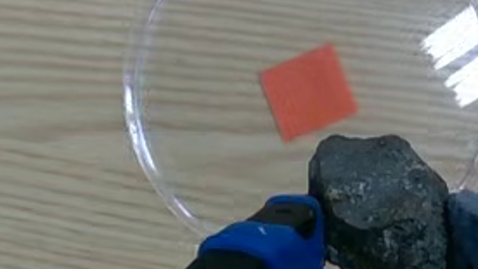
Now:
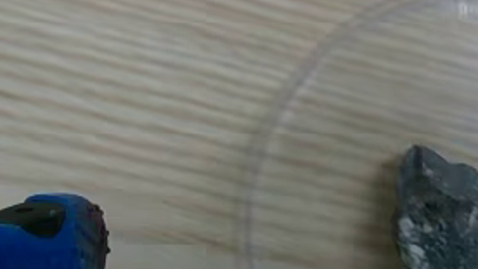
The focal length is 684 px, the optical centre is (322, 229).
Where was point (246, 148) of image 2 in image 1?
[179, 47]
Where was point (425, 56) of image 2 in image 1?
out of view
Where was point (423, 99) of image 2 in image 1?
out of view
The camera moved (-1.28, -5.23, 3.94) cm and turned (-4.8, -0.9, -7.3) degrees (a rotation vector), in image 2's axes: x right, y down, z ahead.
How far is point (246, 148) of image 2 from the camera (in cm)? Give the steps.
Match in image 1: (179, 47)
Lens distortion: small
Corrected for the turn = (179, 47) rotated by (4.8, 0.9, 7.3) degrees = (215, -32)
Parallax in y = -32 - 148 = -180 px
Pixels from centre = -32 - 229 = -261 px
Depth = (focal length * move down - pixels from centre * move ahead) / parallax = (684 * (-5.23) - (-261) * 3.94) / (-180) = (-3577.32 - (-1028.34)) / (-180) = -2548.98 / (-180) = 14.2 cm
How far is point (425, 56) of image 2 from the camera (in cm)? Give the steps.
Match in image 1: out of view, so can't triangulate
Depth by eye ~ 13.8 cm
